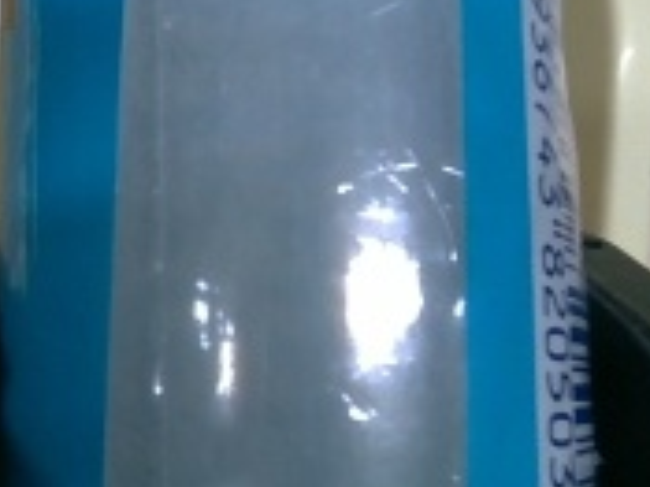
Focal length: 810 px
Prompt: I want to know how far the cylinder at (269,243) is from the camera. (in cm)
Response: roughly 6.7 centimetres

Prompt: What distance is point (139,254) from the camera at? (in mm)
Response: roughly 66 millimetres

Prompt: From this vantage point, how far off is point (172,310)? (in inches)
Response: roughly 2.6 inches

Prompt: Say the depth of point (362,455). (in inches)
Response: roughly 2.7 inches

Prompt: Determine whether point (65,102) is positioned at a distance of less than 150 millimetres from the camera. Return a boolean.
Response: true

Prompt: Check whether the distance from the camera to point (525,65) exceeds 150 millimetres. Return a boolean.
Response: false

